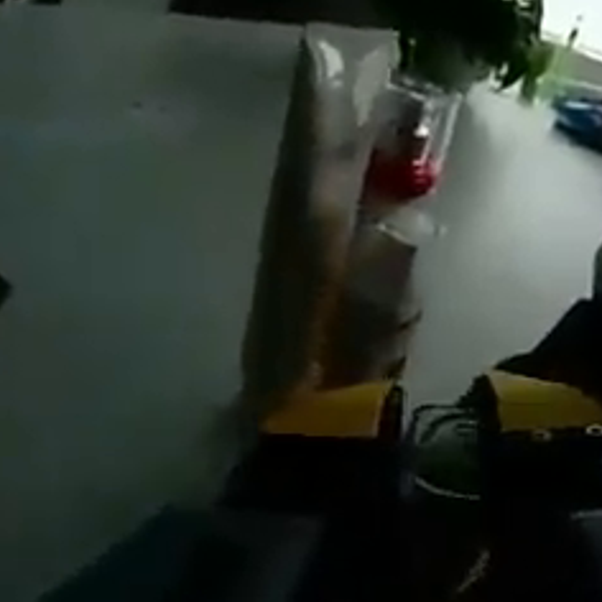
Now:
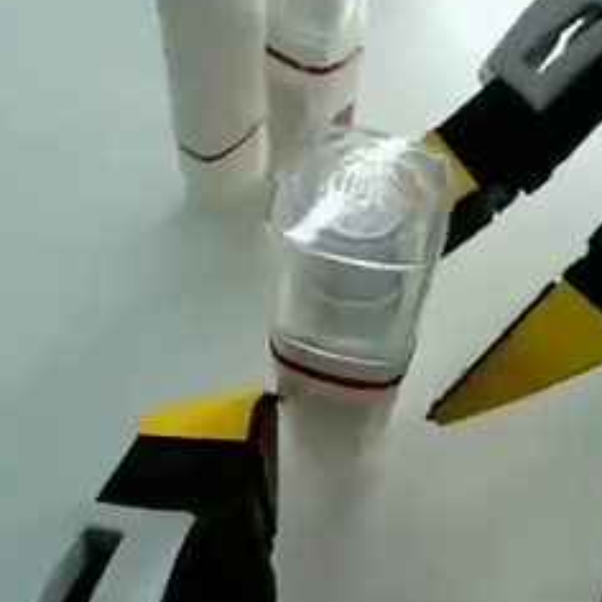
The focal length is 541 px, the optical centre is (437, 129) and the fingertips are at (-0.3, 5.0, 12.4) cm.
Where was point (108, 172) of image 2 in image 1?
[162, 360]
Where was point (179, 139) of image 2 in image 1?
[245, 355]
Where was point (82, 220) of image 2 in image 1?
[137, 396]
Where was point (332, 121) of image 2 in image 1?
[386, 368]
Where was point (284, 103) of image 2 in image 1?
[345, 344]
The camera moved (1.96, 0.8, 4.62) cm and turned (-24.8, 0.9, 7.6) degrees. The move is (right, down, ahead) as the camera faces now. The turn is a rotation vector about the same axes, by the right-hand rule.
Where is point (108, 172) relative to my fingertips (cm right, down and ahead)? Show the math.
Match in image 1: (162, 360)
Lens distortion: too large to triangulate
Depth by eye ≈ 22.0 cm
Right of the camera ≈ -15.5 cm
Down from the camera ≈ 2.0 cm
From the fingertips = (right, down, depth) - fingertips = (-15.5, 2.0, 22.0) - (-0.3, 5.0, 12.4) = (-15.2, -3.0, 9.6) cm
Between the fingers? no
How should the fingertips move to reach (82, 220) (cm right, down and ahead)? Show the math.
Match in image 1: (137, 396)
Lens distortion: too large to triangulate
Depth by eye ≈ 19.7 cm
Right of the camera ≈ -15.5 cm
Down from the camera ≈ 4.0 cm
From the fingertips = (right, down, depth) - fingertips = (-15.5, 4.0, 19.7) - (-0.3, 5.0, 12.4) = (-15.2, -1.0, 7.3) cm
Between the fingers? no
